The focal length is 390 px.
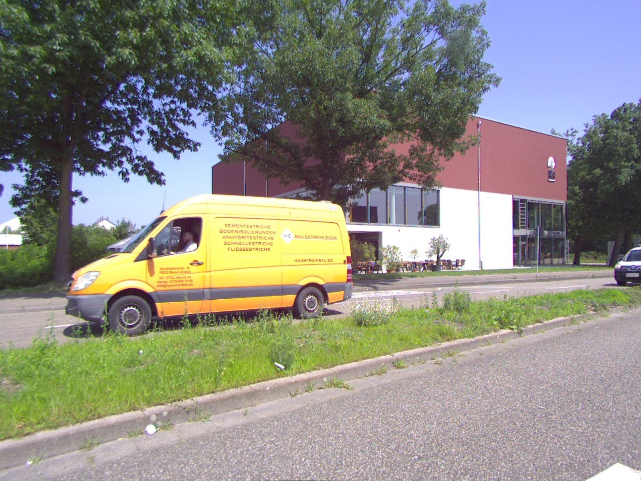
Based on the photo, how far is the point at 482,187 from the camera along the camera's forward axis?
130ft

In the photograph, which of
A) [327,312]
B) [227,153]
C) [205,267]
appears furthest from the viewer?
[227,153]

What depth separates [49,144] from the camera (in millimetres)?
13686

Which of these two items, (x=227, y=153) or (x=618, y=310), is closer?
(x=618, y=310)

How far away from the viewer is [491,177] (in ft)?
133

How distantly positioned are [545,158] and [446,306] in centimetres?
4551

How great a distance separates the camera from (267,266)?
8109mm

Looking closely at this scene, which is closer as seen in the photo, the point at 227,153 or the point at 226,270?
the point at 226,270

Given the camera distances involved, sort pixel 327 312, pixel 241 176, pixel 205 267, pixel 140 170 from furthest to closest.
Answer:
pixel 241 176 → pixel 140 170 → pixel 327 312 → pixel 205 267

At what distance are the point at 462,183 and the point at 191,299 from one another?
35286mm

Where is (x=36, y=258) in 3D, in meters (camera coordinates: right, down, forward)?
(-17.87, 1.12, 23.98)

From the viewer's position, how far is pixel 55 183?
45.4 ft

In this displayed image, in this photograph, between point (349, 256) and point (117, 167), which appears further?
point (117, 167)

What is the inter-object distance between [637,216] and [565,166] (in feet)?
63.8

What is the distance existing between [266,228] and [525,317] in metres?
5.19

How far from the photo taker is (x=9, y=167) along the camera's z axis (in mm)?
12584

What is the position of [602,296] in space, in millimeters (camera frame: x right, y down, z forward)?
(6843, 1310, 9945)

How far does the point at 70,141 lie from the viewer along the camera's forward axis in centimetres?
1398

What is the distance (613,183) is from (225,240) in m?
39.0

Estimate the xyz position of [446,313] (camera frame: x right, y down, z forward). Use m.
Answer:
(2.21, 1.23, 7.04)

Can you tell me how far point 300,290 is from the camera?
28.0 feet

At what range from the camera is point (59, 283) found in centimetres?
1408

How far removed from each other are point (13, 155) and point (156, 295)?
10573 millimetres
